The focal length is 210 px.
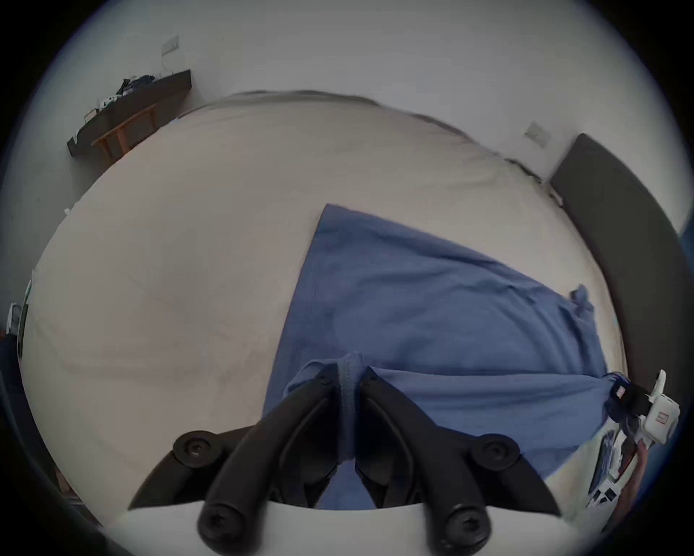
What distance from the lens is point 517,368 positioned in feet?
0.578

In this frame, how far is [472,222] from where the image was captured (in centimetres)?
30.8

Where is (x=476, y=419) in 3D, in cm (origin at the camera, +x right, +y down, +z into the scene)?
(12.7, 13.8, 14.4)

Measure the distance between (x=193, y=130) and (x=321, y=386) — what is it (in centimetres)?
74.8

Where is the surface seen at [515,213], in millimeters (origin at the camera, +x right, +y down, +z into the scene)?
(423, -164, 385)

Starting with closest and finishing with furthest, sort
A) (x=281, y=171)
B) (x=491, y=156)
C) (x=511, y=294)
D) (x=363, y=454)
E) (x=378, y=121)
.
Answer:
(x=363, y=454)
(x=511, y=294)
(x=281, y=171)
(x=378, y=121)
(x=491, y=156)

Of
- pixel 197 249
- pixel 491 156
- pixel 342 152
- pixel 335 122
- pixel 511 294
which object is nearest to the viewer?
pixel 197 249

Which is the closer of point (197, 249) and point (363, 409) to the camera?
point (363, 409)

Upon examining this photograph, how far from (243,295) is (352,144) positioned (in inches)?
15.53

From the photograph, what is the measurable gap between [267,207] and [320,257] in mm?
109

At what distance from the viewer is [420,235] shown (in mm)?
249

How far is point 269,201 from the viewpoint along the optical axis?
0.822 feet

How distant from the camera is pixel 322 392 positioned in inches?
3.25

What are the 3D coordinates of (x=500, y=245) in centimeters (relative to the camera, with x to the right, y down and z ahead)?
(26.7, -5.8, 29.1)

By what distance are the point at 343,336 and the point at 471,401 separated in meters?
0.142

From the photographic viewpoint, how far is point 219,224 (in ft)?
0.712

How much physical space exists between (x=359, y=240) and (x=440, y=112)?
102.8 centimetres

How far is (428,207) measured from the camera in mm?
301

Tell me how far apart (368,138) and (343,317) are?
18.18 inches

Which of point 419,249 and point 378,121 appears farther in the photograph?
point 378,121

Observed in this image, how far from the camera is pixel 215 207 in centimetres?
23.2

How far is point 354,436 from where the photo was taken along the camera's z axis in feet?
0.279

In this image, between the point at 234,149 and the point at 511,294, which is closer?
the point at 511,294
